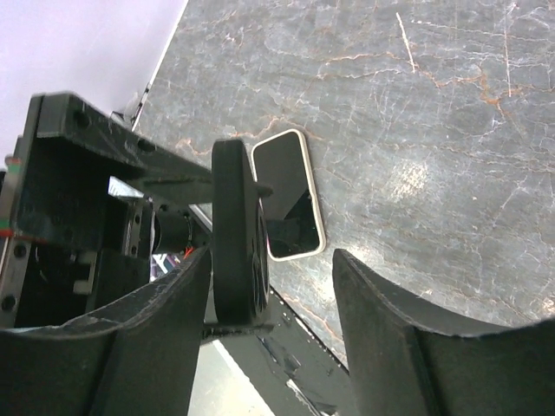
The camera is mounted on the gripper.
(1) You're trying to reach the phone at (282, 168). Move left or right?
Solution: right
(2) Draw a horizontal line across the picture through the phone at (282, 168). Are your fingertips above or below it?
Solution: below
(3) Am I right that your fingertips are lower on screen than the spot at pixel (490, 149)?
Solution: yes
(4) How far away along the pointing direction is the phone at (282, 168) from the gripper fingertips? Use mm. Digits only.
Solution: 222
